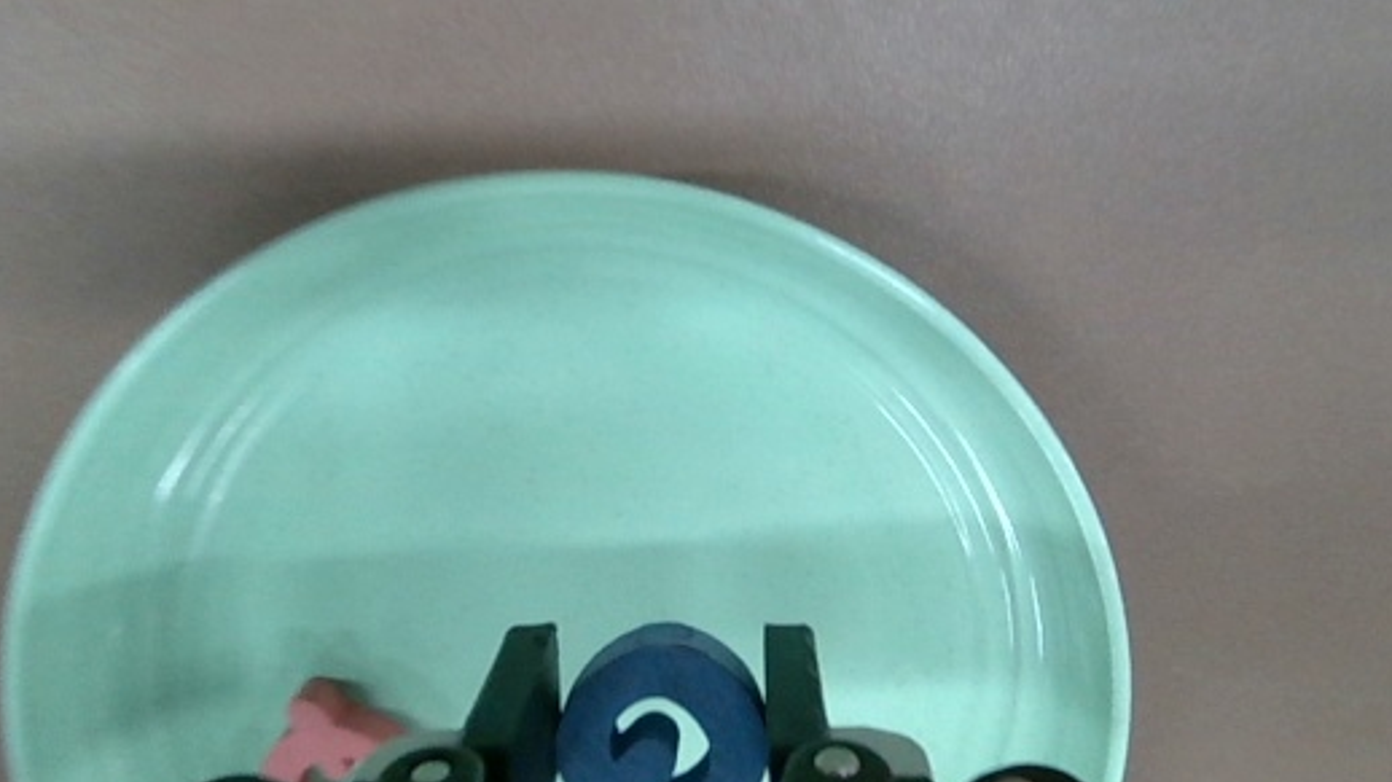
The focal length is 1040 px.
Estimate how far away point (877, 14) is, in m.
0.19
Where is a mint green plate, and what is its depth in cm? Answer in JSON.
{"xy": [597, 404], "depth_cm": 19.5}
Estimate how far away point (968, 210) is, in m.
0.19
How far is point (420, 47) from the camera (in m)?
0.19
